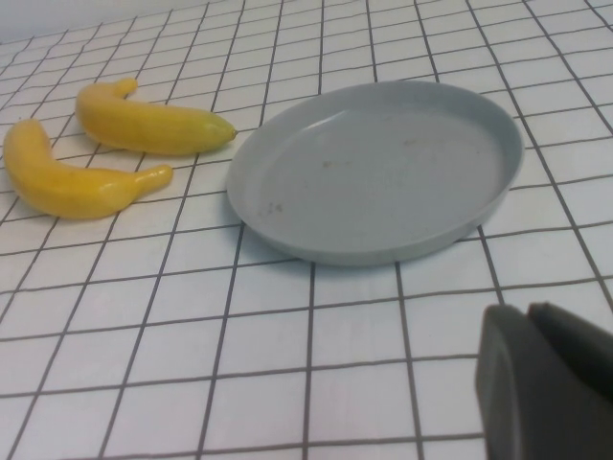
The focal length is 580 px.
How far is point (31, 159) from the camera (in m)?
0.439
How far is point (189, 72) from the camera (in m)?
0.583
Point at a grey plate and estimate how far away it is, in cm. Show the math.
Location: (382, 173)
Edges: (227, 193), (522, 154)
Apparent size = sqrt((522 - 227)^2 + (193 - 154)^2) = 298 px
True size: about 18.4 cm
Depth = focal length * true size / apparent size = 580 * 18.4 / 298 = 35.8 cm
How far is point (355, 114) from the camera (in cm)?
44.9
